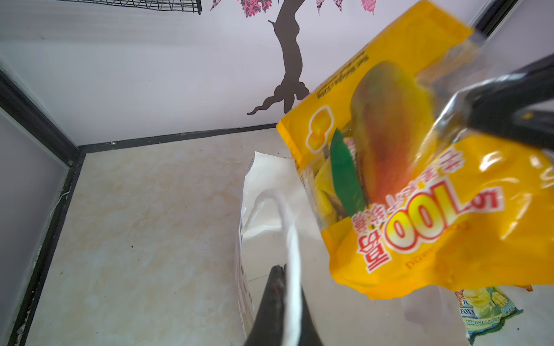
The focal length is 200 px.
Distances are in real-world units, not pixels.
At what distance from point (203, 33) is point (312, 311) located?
55.6 cm

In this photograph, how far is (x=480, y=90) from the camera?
0.097 metres

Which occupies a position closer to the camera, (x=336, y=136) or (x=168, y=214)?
(x=336, y=136)

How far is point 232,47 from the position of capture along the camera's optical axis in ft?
1.482

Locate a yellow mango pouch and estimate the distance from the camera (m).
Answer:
[408, 193], 0.115 m

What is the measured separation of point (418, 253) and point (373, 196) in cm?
4.0

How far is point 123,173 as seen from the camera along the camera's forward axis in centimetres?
46.8

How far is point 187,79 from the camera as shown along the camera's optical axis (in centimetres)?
47.2

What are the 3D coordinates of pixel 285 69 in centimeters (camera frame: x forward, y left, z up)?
(53.3, -2.3, 26.7)

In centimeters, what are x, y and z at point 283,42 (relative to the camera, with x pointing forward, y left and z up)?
(48.0, -1.6, 30.3)

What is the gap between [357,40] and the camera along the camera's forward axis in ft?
1.766

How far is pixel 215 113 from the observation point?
55.9 cm

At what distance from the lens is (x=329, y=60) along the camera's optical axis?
55.6 cm

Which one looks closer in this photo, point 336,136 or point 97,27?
point 336,136

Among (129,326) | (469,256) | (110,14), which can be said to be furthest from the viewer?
(110,14)

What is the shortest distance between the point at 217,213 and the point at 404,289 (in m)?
0.378

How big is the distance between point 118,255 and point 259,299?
0.897 feet

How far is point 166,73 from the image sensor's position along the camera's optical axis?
0.448m
